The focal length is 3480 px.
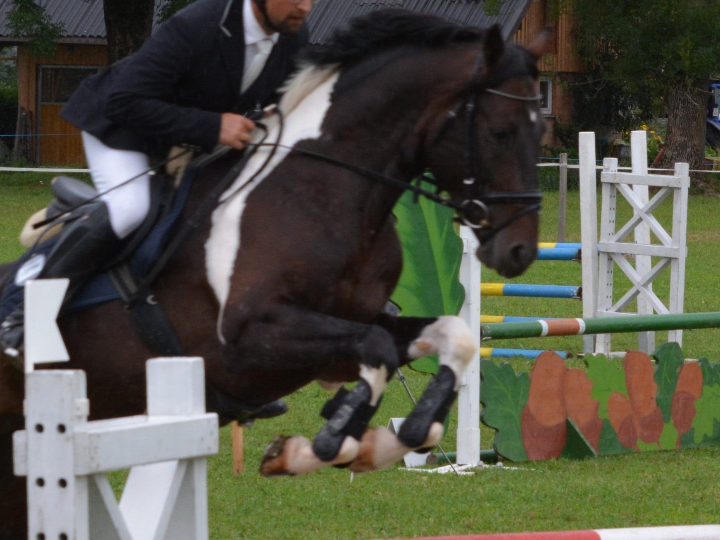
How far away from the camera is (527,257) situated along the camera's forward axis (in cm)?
847

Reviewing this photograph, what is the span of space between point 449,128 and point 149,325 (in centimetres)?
93

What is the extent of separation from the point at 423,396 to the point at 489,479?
762 centimetres

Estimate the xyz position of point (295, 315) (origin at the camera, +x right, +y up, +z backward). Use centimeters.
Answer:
(-15, -11, -825)

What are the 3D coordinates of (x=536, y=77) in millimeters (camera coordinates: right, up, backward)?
(462, 503, -9089)

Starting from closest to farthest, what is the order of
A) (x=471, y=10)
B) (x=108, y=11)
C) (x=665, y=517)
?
(x=665, y=517)
(x=108, y=11)
(x=471, y=10)

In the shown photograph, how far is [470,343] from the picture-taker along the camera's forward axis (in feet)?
27.5

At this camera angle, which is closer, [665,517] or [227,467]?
[665,517]

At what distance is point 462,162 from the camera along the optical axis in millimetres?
8721

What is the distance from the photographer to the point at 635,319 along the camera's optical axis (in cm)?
1603

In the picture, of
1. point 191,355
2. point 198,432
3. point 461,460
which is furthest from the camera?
point 461,460

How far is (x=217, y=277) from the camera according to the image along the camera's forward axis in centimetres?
850

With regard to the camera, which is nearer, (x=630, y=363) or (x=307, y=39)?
(x=307, y=39)

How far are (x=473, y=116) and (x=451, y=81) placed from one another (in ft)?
0.41

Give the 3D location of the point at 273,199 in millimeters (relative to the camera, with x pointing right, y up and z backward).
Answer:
(-213, 174, -8524)

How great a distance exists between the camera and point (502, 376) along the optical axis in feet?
55.8

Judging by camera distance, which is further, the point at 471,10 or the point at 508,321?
the point at 471,10

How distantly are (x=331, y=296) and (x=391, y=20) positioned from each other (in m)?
0.89

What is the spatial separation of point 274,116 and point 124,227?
21.6 inches

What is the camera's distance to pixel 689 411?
1773 centimetres

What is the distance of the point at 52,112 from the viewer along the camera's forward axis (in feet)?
223

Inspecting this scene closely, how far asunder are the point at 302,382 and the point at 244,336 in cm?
31

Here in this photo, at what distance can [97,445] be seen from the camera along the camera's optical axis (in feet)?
15.1
